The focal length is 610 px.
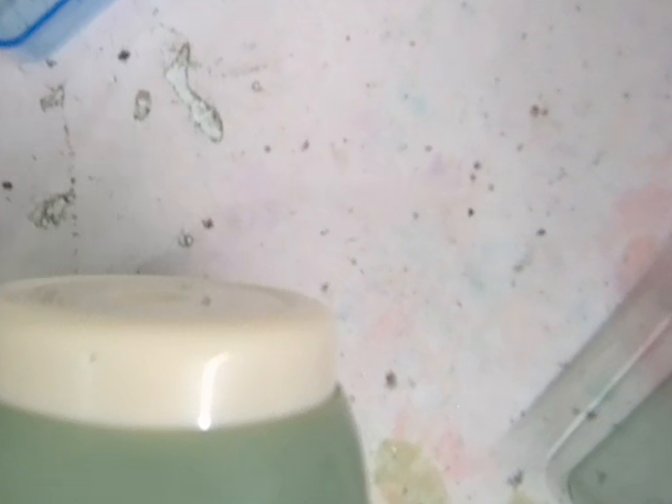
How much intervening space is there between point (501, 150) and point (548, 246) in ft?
0.08

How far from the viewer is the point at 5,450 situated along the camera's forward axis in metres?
0.06

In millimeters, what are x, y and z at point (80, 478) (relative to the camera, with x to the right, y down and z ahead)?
(-24, 20, 55)

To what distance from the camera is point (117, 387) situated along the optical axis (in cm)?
5.7

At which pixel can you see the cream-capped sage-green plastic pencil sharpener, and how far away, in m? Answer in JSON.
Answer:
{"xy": [143, 467], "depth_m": 0.056}

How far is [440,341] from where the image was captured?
0.16 m

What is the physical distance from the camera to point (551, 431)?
16.9 cm

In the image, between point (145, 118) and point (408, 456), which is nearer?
point (145, 118)

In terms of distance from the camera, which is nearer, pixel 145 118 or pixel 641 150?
pixel 145 118

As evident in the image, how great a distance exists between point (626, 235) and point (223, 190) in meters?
0.10

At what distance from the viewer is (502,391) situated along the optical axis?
16.5 centimetres

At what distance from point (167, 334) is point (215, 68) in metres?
0.09

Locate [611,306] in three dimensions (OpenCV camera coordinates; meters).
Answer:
(0.060, 0.012, 0.172)

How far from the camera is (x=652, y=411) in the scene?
0.18 metres

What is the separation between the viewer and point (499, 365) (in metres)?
0.16

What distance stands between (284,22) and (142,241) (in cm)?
5.7

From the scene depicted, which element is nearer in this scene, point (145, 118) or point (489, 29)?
point (145, 118)

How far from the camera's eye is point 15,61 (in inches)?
4.91
